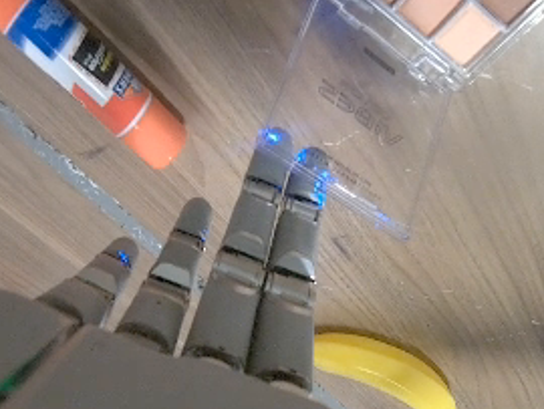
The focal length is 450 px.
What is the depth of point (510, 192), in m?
0.233
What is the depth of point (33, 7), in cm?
19.3
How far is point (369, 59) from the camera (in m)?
0.191
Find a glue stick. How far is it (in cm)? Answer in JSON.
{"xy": [15, 3], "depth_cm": 18.9}
